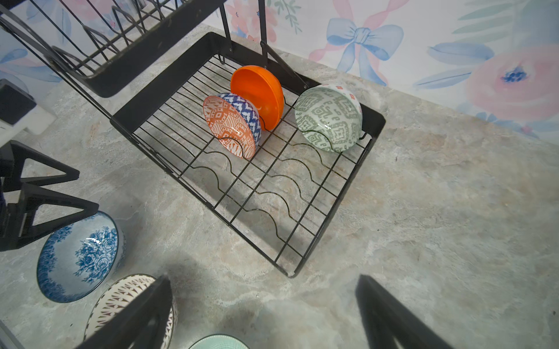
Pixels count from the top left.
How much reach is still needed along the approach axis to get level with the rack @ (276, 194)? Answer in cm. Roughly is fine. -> 23 cm more.
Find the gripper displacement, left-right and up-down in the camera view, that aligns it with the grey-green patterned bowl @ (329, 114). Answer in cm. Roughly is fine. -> That's 12 cm right and 2 cm up.
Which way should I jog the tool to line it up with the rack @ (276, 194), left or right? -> Right, as far as I can tell.
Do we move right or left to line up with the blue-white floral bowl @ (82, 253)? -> Hmm, left.
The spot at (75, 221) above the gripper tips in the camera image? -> Yes.
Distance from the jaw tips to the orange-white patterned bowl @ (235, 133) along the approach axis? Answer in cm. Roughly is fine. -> That'd be 32 cm.
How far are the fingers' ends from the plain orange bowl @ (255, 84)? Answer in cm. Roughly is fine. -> Around 32 cm, I'd say.
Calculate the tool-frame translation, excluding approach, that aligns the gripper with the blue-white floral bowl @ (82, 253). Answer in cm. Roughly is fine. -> Go 30 cm left and 17 cm down.
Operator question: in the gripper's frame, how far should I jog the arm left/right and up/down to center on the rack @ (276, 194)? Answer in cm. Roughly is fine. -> Shift 2 cm right and 10 cm down.
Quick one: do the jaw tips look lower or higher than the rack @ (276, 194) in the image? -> In the image, the jaw tips appear lower than the rack @ (276, 194).
